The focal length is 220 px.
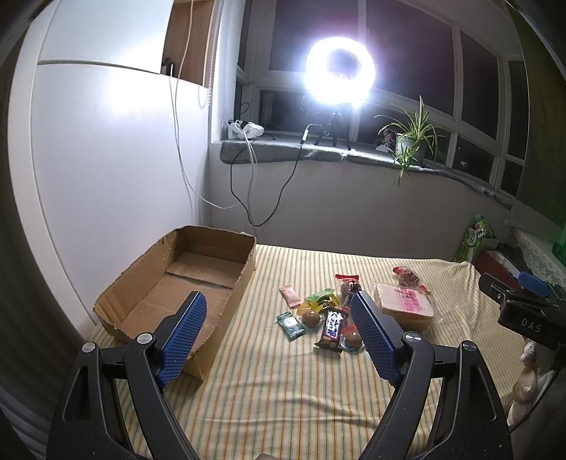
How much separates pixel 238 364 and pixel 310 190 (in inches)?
24.94

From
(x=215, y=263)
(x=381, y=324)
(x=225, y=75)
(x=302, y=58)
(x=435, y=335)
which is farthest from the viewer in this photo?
(x=302, y=58)

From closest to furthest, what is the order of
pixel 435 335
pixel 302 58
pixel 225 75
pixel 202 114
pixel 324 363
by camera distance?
pixel 324 363
pixel 435 335
pixel 202 114
pixel 225 75
pixel 302 58

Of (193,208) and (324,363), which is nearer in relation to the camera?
(324,363)

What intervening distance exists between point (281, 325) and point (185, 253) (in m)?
0.25

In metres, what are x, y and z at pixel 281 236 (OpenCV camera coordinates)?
(0.011, 0.005, 0.846)

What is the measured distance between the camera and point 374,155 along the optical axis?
73.9cm

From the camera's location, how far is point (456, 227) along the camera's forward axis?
77.7cm

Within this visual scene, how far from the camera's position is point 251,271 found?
387 millimetres

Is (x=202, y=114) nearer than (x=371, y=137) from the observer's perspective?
Yes

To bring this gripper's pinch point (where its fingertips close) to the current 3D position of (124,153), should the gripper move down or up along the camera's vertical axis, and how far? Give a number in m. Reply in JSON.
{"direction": "up", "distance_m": 0.183}

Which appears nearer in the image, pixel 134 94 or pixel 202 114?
pixel 134 94

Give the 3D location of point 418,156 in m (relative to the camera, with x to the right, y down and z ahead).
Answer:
(0.566, -0.320, 0.708)

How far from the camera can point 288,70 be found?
1.15 m

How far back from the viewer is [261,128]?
787 millimetres

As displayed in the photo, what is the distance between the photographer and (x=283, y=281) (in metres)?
0.39

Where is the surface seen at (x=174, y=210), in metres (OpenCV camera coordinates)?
(-0.282, -0.069, 0.541)

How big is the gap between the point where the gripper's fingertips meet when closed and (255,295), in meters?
0.23

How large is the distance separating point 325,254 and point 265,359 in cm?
28.3

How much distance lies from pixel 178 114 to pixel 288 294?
1.665 ft

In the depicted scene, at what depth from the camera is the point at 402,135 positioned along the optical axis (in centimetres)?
67.5

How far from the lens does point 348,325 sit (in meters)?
0.31

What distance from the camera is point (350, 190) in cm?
74.5

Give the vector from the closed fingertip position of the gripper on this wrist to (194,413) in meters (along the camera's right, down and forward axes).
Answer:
(-0.092, 0.160, 0.035)

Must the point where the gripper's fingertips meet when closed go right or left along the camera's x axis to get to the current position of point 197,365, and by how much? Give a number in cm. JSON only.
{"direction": "left", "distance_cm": 8.4}

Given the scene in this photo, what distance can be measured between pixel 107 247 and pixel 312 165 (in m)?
0.65

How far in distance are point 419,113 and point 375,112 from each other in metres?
0.69
